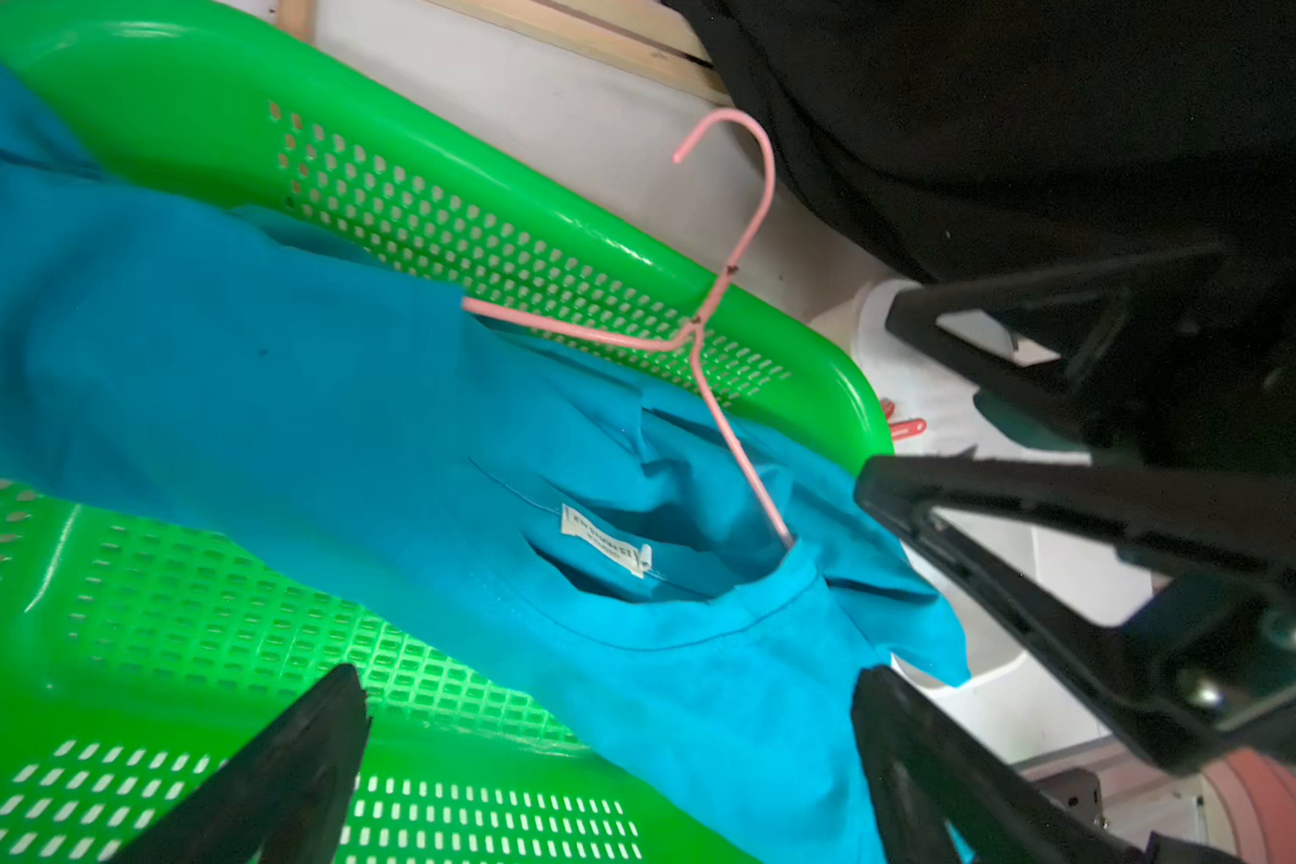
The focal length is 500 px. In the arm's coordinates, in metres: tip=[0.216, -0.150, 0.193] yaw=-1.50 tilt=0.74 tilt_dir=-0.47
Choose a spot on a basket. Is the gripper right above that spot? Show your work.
Basket: pixel (97, 645)
Where the gripper would land: (501, 606)
Offset right in the picture ≈ -0.137 m
Offset up in the picture ≈ -0.020 m
Picture right, in the arm's axes = (cos(yaw), sin(yaw)) = (cos(-1.50), sin(-1.50)) = (0.071, -0.997)
Picture up, in the arm's axes = (-sin(yaw), cos(yaw)) = (0.997, 0.071)
Move = offset right * picture right + offset up * picture up = -0.137 * (0.071, -0.997) + (-0.020) * (0.997, 0.071) = (-0.030, 0.135) m
Target = tip + move = (0.216, -0.150) + (-0.030, 0.135) = (0.186, -0.015) m
Distance to move = sqrt((-0.030)^2 + 0.135^2) = 0.138 m
Lined up (within 0.02 m)? 0.138 >= 0.02, so no
